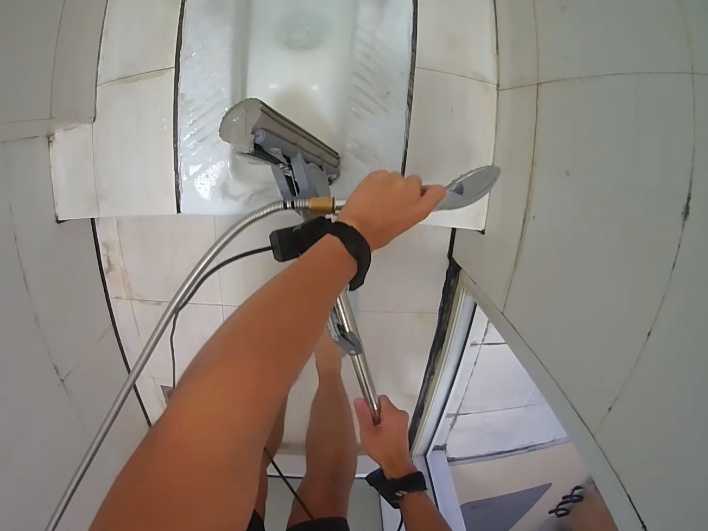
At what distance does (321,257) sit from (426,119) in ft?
1.36

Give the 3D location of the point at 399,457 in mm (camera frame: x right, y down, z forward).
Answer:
(69, 271, 416)

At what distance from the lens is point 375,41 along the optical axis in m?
0.49

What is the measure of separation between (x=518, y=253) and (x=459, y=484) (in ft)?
3.84

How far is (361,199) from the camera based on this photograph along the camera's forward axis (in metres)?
0.34

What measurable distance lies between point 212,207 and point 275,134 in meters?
0.29

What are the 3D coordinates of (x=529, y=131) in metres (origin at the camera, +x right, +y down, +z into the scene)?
(0.286, -0.216, 0.454)

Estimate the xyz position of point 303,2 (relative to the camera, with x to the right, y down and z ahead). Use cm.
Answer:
(-10.1, -60.1, 57.9)

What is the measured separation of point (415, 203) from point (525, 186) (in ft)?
0.86

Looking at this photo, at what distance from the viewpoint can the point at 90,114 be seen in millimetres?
462

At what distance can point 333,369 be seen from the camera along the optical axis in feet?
2.43

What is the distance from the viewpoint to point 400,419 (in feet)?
1.44

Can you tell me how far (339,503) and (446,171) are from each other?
608mm

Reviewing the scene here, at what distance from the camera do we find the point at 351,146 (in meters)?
0.57

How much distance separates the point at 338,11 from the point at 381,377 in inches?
39.57

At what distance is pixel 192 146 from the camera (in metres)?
0.54

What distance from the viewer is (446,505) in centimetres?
80.6

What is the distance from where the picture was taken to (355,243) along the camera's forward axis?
0.31 meters
